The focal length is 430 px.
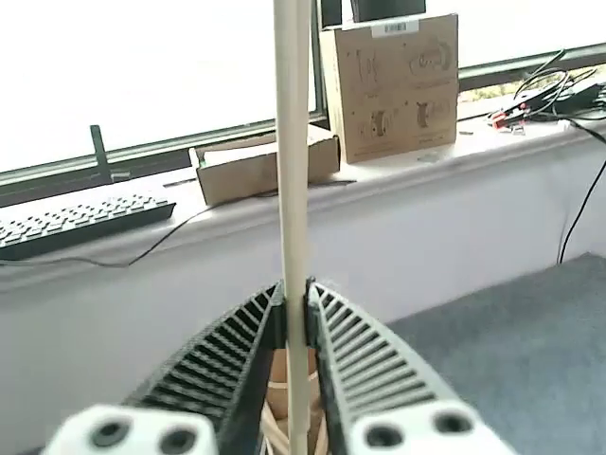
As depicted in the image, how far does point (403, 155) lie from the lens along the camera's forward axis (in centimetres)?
64.5

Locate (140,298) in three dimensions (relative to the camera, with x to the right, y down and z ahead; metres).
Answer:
(-0.202, 0.089, 0.534)

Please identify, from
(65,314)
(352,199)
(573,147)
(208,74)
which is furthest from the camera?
(208,74)

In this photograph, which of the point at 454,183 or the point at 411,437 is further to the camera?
the point at 454,183

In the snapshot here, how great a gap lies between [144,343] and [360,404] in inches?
21.41

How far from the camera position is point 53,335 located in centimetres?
51.1

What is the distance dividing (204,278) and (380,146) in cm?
31.2

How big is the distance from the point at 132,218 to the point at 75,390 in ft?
0.829

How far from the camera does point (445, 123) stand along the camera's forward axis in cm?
65.0

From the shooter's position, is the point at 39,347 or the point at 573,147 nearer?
the point at 39,347

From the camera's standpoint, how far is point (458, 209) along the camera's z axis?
66.6 cm

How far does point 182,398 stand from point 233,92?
0.800 meters

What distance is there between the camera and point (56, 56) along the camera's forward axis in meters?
0.699

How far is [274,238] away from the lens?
0.574 metres

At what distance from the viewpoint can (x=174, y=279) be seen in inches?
21.33

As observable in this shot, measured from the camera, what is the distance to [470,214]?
67.7cm

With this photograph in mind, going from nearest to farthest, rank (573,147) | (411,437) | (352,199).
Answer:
1. (411,437)
2. (352,199)
3. (573,147)

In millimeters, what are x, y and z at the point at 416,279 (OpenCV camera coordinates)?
(184, 85, 697)

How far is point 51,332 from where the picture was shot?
0.509 metres

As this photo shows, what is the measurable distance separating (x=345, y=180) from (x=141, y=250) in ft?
0.899

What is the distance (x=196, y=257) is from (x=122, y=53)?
0.421m

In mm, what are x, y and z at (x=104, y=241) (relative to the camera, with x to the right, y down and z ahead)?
(-223, 16, 482)

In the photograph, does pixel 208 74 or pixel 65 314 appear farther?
pixel 208 74
